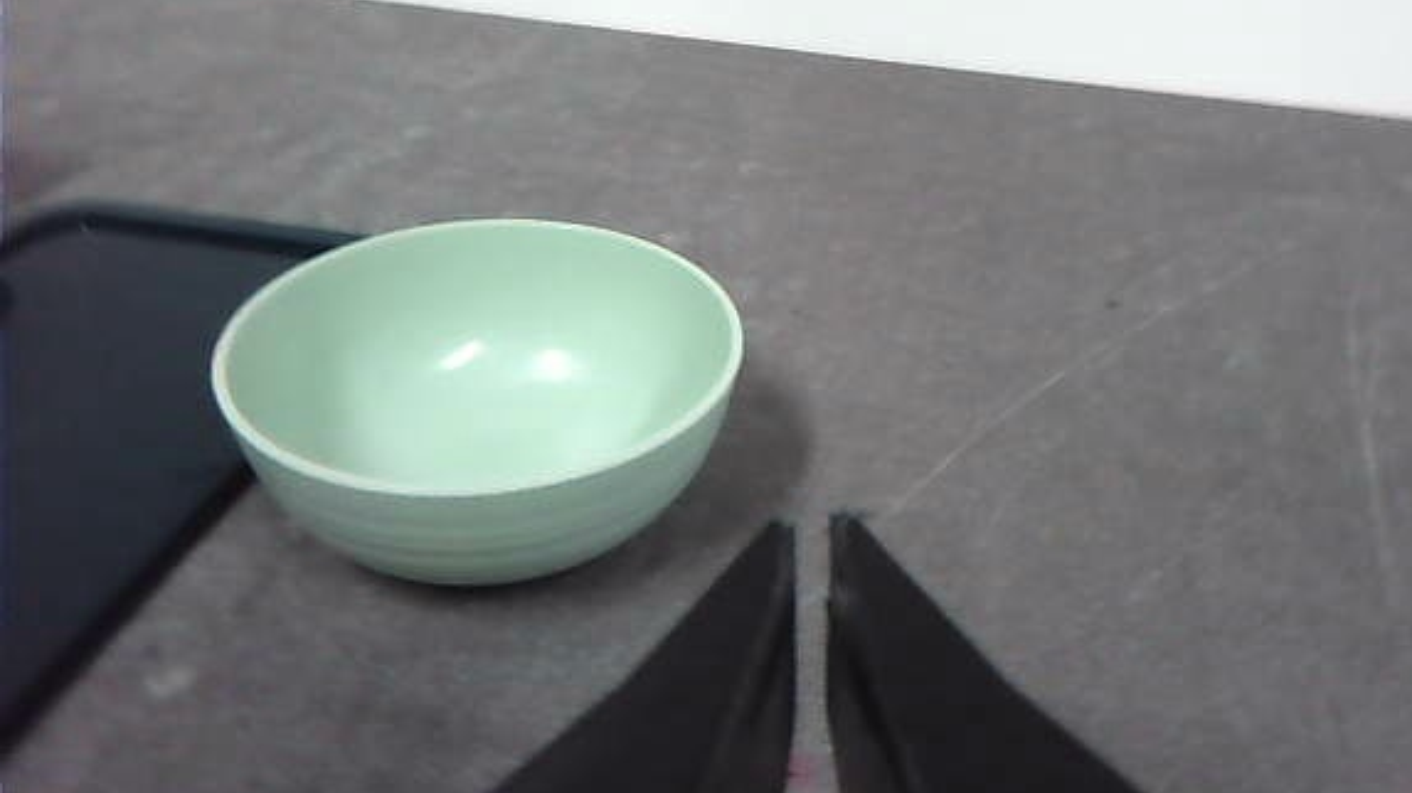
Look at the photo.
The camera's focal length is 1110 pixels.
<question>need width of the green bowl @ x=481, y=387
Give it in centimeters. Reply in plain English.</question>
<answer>For the green bowl @ x=481, y=387, the width is 12.3 centimeters.</answer>
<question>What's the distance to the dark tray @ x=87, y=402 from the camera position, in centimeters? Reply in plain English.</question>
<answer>The distance between the lens and the dark tray @ x=87, y=402 is 35.0 centimeters.</answer>
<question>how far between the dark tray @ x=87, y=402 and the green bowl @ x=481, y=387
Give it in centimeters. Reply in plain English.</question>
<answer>As the crow flies, the dark tray @ x=87, y=402 to the green bowl @ x=481, y=387 is 11.9 centimeters.</answer>
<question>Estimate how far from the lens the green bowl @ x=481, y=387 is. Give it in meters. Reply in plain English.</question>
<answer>The green bowl @ x=481, y=387 has a depth from the camera of 0.367 meters.</answer>
